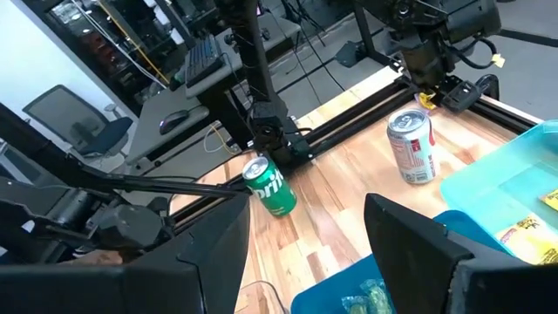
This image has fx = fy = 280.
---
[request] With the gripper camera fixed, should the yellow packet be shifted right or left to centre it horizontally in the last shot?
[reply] Left
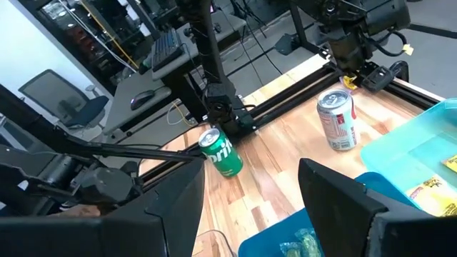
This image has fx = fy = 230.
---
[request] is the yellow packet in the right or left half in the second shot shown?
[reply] Right
